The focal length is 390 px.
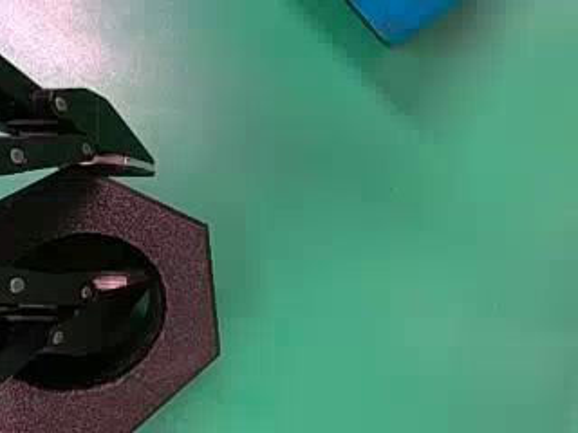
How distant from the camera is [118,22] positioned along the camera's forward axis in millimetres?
203

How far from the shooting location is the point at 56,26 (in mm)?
194

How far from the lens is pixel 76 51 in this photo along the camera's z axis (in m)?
0.20

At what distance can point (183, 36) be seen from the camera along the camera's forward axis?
213mm
